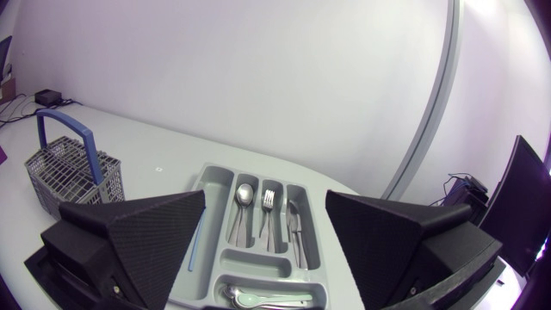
depth reading for the knife at (295, 232): 43cm
depth reading for the point at (383, 212): 6cm
depth reading for the point at (191, 252): 30cm
depth reading for the point at (219, 160): 64cm
